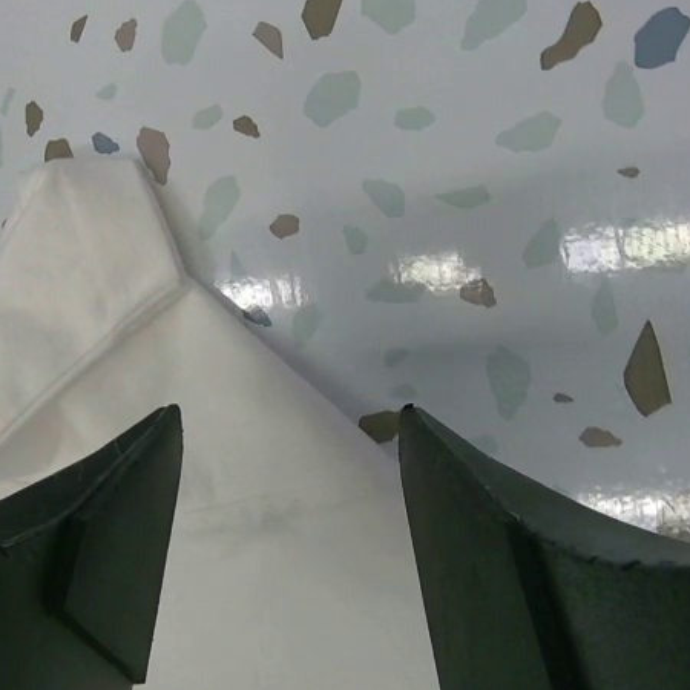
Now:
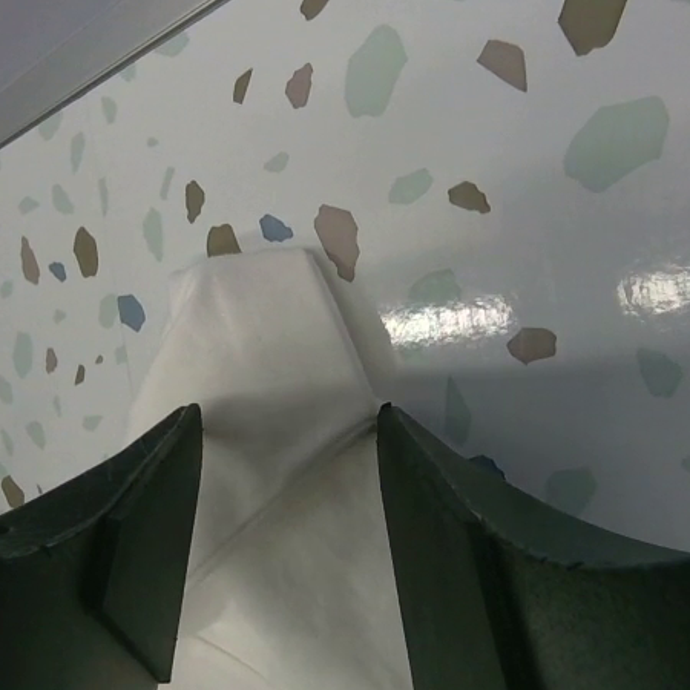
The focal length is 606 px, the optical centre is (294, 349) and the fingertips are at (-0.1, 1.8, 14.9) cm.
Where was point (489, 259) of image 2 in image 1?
[259, 170]
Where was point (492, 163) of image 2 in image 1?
[261, 104]
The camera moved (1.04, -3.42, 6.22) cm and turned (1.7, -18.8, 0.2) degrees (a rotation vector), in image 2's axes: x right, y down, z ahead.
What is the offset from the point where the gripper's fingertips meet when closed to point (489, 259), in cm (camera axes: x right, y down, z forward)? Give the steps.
Same point in image 1: (259, 170)
Lens distortion: small
With the camera's turn undone = (259, 170) rotated by (-1.7, 18.8, -0.2) degrees = (461, 183)
Parallax in y = 183 - 259 = -76 px
Pixels from centre = 183 - 349 = -166 px
Depth = (focal length * move down - pixels from centre * move ahead) / parallax = (606 * (-3.42) - (-166) * 6.22) / (-76) = (-2072.52 - (-1032.52)) / (-76) = -1040 / (-76) = 13.7 cm
Right of the camera = (x - centre x) * depth / focal length = (489 - 294) * 13.7 / 606 = 4.4 cm
Down from the camera = (y - centre y) * depth / focal length = (259 - 349) * 13.7 / 606 = -2.0 cm
From the fingertips = (right, down, depth) - fingertips = (4.4, -2.0, 13.7) - (-0.1, 1.8, 14.9) = (4.5, -3.8, -1.2) cm
Between the fingers? no
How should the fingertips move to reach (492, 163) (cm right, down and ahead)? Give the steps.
Same point in image 1: (261, 104)
Lens distortion: small
With the camera's turn undone = (261, 104) rotated by (-1.7, 18.8, -0.2) degrees = (462, 116)
Parallax in y = 116 - 163 = -47 px
Pixels from centre = 116 - 349 = -233 px
Depth = (focal length * move down - pixels from centre * move ahead) / parallax = (606 * (-3.42) - (-233) * 6.22) / (-47) = (-2072.52 - (-1449.26)) / (-47) = -623.26 / (-47) = 13.3 cm
Right of the camera = (x - centre x) * depth / focal length = (492 - 294) * 13.3 / 606 = 4.3 cm
Down from the camera = (y - centre y) * depth / focal length = (163 - 349) * 13.3 / 606 = -4.1 cm
From the fingertips = (right, down, depth) - fingertips = (4.3, -4.1, 13.3) - (-0.1, 1.8, 14.9) = (4.4, -5.9, -1.6) cm
Between the fingers? no
